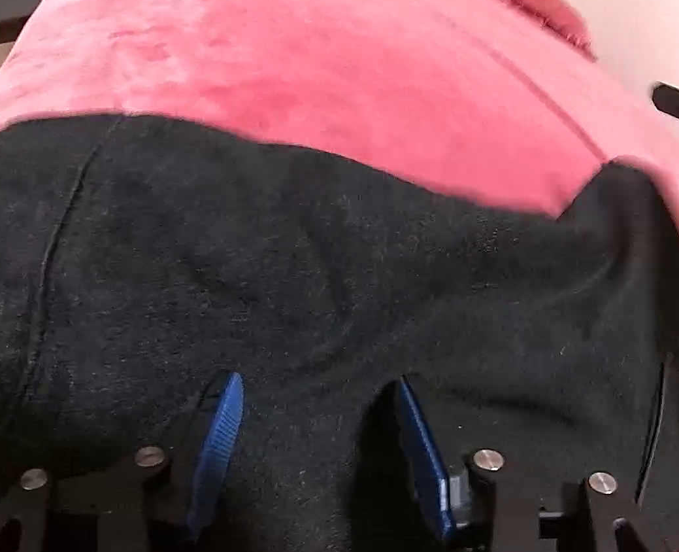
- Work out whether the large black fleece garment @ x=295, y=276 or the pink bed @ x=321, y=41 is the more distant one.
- the pink bed
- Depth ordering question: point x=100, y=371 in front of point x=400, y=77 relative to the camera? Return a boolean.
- true
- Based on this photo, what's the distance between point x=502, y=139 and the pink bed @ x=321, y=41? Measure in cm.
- 18.1 cm
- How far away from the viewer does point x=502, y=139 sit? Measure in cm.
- 31.1 cm
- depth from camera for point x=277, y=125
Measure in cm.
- 23.1 cm
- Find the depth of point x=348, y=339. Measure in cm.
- 15.0 cm
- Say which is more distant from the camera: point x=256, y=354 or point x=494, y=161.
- point x=494, y=161
